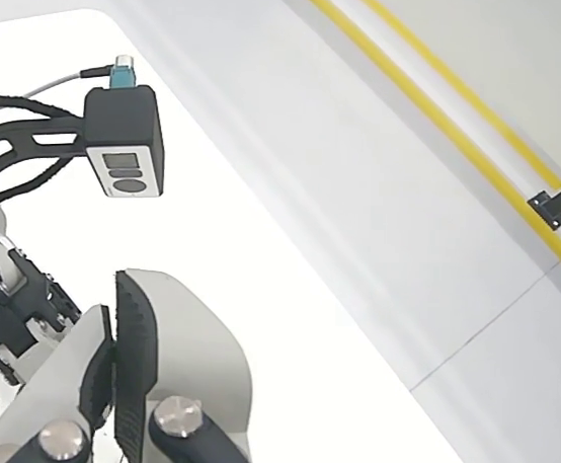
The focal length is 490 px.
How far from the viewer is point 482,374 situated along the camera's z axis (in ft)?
4.954

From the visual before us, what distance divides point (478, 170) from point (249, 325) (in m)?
1.772

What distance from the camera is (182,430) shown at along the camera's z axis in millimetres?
77

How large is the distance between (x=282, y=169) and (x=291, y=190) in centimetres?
8.4

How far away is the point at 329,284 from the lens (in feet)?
4.730

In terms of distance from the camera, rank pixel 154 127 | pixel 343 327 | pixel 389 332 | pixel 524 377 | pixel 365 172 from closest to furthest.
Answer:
pixel 154 127, pixel 343 327, pixel 389 332, pixel 524 377, pixel 365 172

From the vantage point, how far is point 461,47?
2.198m

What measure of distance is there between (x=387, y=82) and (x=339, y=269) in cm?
97.8

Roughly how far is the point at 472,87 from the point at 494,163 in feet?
1.186

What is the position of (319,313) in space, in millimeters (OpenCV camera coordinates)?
(37, 87, 506)

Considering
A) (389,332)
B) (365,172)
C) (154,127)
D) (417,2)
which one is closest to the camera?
(154,127)

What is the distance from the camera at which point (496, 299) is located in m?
1.703

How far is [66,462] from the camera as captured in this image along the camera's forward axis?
0.069 m

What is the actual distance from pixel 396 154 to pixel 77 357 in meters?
1.872

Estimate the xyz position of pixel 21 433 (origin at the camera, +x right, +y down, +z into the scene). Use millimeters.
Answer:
(-44, 36, 74)

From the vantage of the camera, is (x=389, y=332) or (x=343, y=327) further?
(x=389, y=332)

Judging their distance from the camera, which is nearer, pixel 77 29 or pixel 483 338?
pixel 77 29

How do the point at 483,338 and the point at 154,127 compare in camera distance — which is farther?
the point at 483,338

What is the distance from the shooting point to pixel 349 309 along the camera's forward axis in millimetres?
1424

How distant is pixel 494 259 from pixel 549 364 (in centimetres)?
35.0

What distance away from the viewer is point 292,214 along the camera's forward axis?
5.011 ft

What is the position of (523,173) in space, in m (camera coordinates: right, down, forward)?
(0.871, -0.191, 2.103)

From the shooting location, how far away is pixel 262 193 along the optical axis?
1523mm
